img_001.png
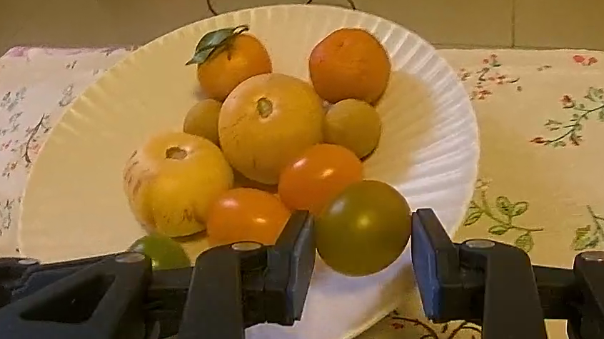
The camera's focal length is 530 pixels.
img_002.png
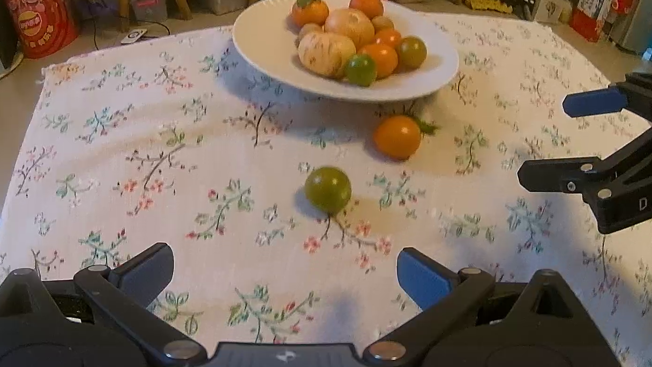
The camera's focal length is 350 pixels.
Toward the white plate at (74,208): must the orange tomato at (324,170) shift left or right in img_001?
left
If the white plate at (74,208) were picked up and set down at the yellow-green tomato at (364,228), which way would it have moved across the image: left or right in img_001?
right
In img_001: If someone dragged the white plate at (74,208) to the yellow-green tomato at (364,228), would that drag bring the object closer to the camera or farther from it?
closer
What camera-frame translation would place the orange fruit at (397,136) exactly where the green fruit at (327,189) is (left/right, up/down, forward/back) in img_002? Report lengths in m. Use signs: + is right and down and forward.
[-0.055, +0.035, -0.034]
